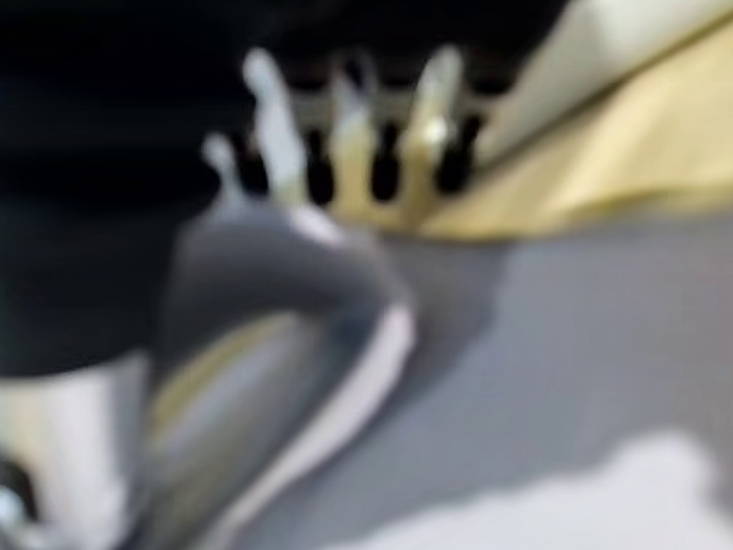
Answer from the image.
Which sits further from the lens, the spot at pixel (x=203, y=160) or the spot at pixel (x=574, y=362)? the spot at pixel (x=574, y=362)
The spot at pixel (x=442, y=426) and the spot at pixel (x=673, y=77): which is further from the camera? the spot at pixel (x=673, y=77)
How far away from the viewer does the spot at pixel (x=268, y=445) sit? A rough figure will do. 4 in
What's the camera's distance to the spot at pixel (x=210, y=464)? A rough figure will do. 5 in
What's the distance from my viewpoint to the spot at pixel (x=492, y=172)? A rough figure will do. 6 in
